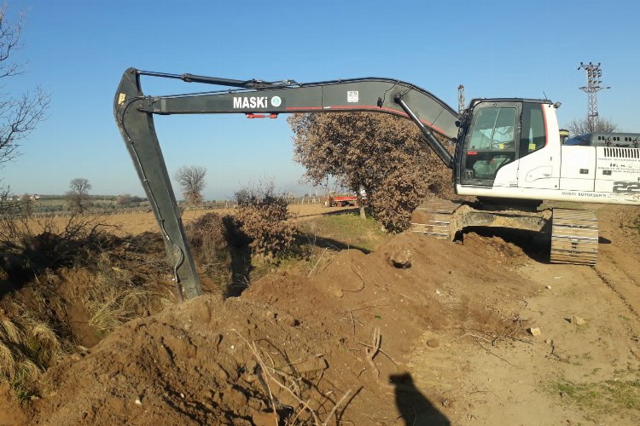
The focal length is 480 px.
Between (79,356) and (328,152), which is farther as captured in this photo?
(328,152)

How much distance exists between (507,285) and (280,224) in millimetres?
5974

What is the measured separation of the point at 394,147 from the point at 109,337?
15.8 metres

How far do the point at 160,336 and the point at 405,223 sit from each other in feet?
46.5

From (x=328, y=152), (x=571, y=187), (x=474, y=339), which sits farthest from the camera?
(x=328, y=152)

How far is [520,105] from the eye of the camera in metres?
10.2

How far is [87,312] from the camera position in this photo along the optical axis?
23.0 feet

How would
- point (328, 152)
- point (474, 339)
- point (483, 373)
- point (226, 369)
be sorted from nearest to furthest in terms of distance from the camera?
point (226, 369) → point (483, 373) → point (474, 339) → point (328, 152)

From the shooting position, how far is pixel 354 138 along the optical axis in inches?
752

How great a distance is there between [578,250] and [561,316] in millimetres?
3239

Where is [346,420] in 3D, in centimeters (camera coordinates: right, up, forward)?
(26, -206, 479)

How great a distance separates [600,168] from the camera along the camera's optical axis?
33.1 ft

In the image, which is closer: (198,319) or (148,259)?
(198,319)

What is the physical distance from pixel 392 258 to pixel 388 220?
30.2ft

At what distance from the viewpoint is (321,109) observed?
8078mm

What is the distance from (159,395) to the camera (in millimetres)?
4141

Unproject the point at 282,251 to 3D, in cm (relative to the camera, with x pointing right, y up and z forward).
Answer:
(-107, -109, 1366)

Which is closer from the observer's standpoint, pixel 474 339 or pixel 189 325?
pixel 189 325

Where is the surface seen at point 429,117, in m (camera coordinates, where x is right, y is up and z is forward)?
(2.08, 1.82, 9.21)

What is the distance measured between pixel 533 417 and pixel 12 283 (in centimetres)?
657

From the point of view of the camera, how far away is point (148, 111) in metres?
6.95

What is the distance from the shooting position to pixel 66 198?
42.9 m

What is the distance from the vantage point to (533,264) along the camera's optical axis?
1148 centimetres
